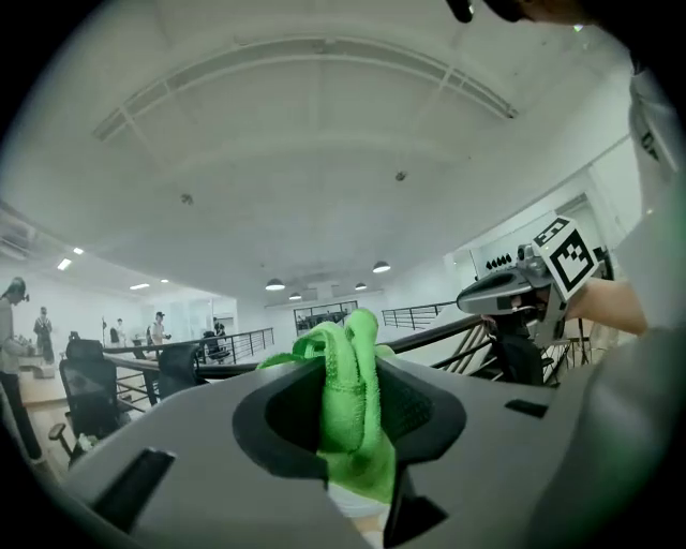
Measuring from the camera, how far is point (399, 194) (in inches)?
116.80

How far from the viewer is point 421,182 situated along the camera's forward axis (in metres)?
2.698

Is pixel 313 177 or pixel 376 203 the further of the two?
pixel 376 203

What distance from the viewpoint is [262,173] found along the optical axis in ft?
7.261

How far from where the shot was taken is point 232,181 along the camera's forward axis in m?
2.177

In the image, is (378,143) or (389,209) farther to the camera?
(389,209)

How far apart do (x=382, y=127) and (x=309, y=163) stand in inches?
48.12

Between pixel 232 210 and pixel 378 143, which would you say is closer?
pixel 378 143

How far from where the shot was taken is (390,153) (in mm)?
2178

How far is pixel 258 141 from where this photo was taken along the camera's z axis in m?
1.726

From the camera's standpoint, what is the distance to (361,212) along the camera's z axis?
3.390 meters

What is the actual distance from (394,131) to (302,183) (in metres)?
1.712

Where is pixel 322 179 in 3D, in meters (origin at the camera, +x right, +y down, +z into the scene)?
(-0.376, -1.645, 2.539)

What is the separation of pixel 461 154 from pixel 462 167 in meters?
0.305

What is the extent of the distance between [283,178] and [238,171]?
0.752 m

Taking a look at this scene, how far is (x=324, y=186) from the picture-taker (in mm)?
2667

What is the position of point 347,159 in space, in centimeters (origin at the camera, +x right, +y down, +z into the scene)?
(6.2, -182.7, 223.2)
